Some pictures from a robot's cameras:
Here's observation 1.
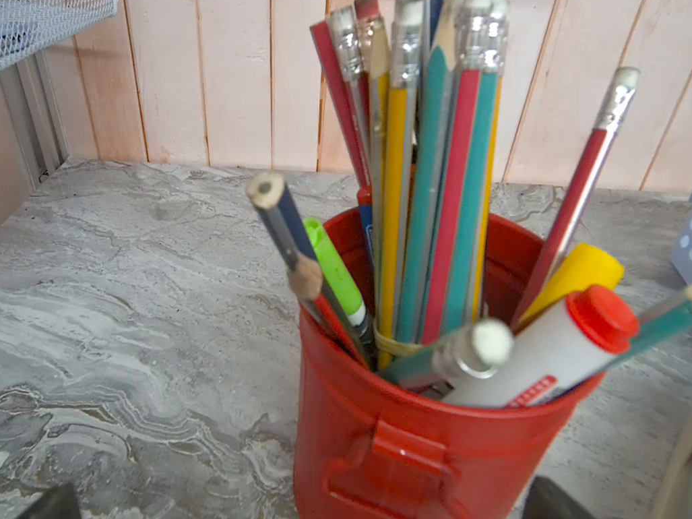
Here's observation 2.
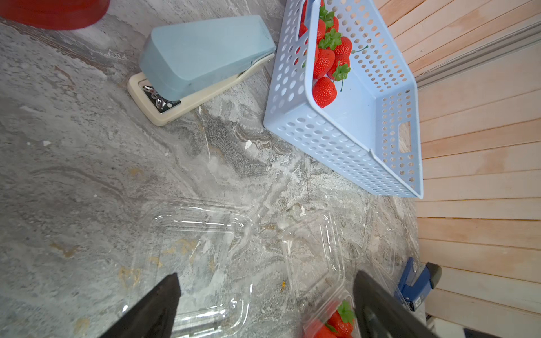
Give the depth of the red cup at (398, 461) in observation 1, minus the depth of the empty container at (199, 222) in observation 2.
-5.7 centimetres
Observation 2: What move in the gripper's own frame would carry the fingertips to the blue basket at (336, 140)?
8.4 centimetres right; 1.9 centimetres up; 15.4 centimetres forward
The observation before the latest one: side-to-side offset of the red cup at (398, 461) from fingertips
2.6 centimetres right
